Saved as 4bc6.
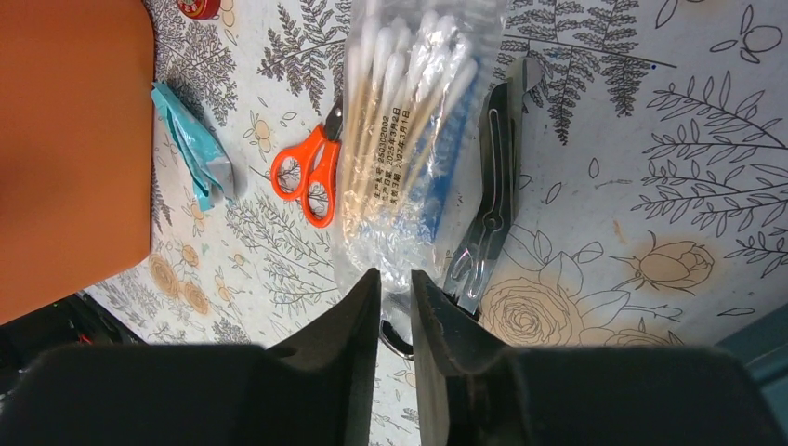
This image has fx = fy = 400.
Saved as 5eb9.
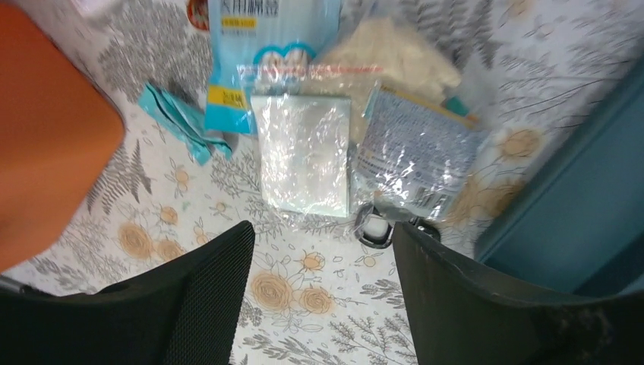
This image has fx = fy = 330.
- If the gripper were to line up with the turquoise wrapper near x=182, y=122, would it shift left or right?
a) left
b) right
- a) left
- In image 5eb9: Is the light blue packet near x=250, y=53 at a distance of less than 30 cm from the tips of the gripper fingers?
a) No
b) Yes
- b) Yes
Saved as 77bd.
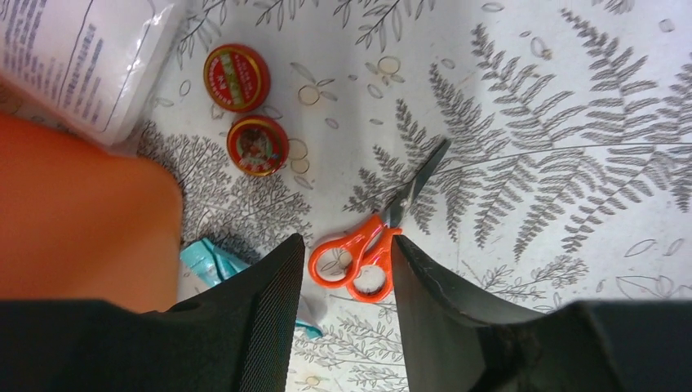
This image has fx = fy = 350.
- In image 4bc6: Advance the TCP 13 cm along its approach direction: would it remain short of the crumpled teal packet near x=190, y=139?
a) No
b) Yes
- a) No
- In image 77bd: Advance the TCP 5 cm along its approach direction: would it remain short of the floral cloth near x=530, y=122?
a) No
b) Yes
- a) No
